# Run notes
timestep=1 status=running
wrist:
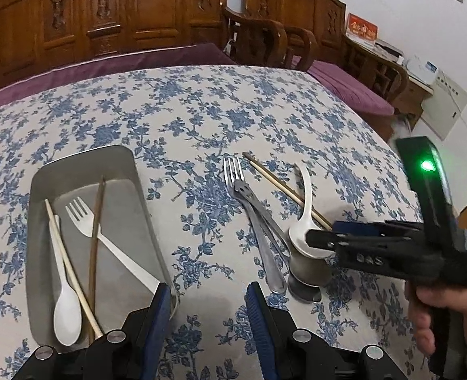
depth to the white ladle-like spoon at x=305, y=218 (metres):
0.290
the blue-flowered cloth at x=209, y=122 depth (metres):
0.413
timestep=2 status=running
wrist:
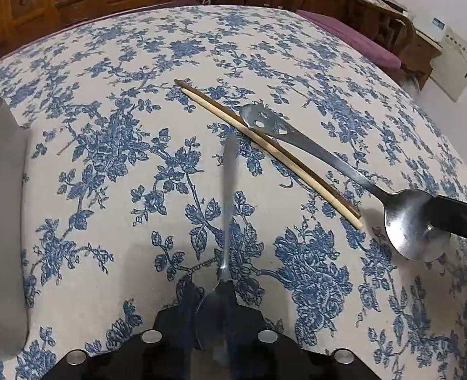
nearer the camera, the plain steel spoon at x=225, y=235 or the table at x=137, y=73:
plain steel spoon
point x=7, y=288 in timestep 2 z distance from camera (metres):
0.085
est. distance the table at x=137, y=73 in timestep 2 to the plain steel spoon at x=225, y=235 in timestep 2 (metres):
0.215
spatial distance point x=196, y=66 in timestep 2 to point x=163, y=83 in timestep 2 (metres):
0.054
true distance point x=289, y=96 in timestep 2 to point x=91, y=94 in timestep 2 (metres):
0.206
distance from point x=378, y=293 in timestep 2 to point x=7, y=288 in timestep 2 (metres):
0.228
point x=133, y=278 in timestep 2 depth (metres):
0.122
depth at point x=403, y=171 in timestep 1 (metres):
0.455
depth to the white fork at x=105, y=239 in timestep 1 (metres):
0.228
